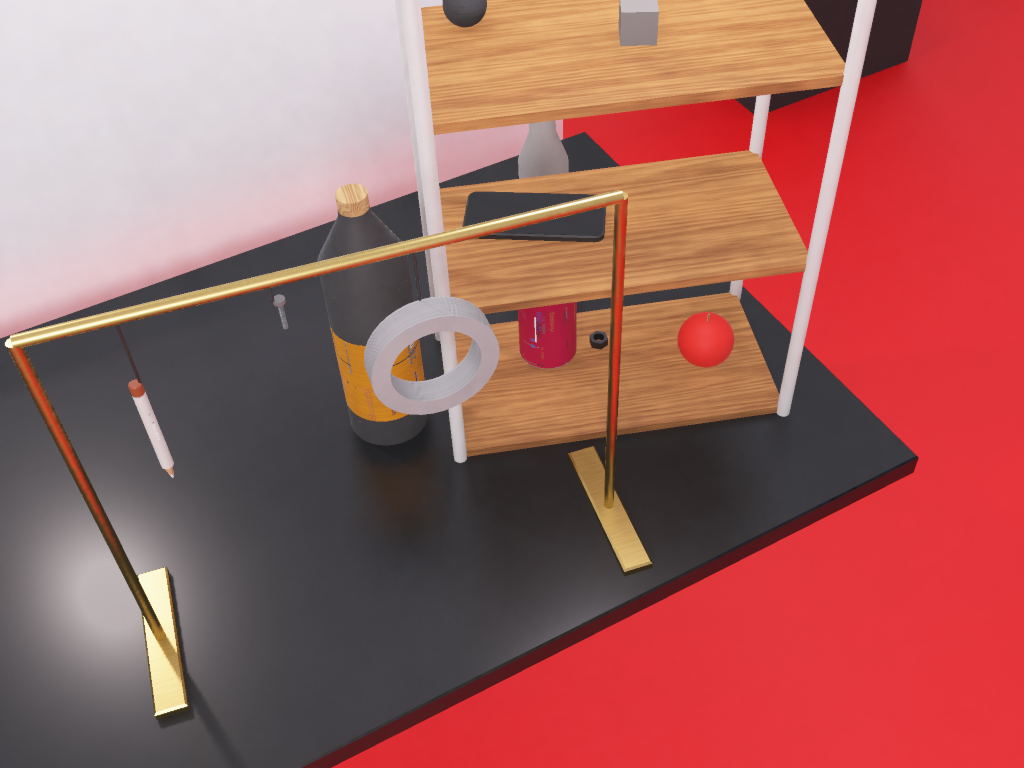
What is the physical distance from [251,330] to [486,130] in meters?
0.494

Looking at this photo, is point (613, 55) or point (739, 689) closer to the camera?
point (613, 55)

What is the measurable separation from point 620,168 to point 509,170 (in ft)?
1.274

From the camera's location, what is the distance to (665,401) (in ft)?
4.189

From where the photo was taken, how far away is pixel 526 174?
4.478 feet

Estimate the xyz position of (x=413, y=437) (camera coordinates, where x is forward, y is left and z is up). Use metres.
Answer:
(1.268, 0.109, -0.059)

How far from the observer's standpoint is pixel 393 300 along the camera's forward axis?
1118mm

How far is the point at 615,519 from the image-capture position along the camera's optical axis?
45.97 inches

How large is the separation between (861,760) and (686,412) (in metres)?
0.751

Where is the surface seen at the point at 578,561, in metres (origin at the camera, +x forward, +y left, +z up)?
(1.149, -0.066, -0.177)

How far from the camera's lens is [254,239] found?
1.592m

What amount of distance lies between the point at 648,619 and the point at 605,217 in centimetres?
90.6

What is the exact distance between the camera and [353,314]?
111.7 centimetres

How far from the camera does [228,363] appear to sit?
135.6 cm

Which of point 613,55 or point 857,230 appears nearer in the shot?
point 613,55

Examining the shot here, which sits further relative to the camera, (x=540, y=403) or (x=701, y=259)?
(x=540, y=403)

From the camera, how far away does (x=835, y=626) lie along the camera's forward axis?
1.849 metres
